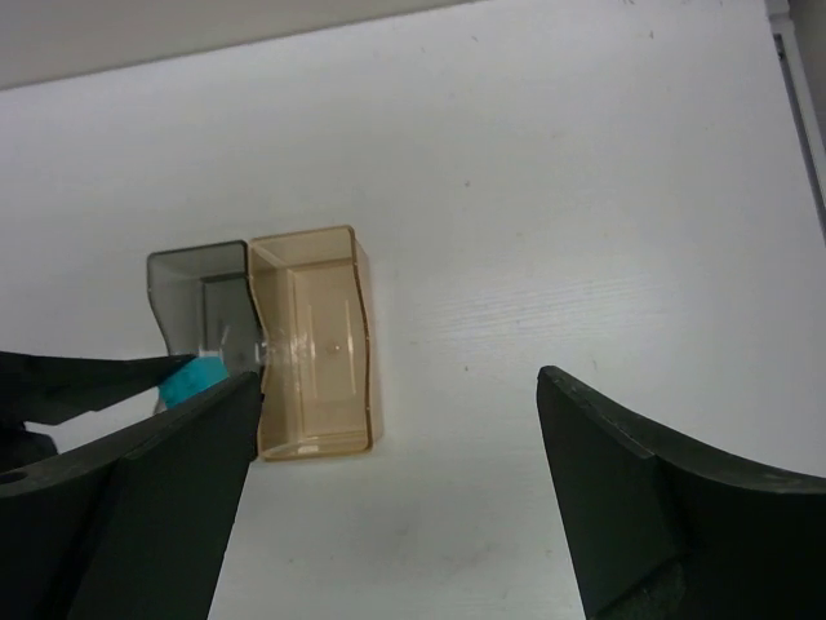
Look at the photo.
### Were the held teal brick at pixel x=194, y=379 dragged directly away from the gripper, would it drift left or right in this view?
Left.

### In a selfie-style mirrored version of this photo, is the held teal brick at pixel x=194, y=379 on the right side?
Yes.

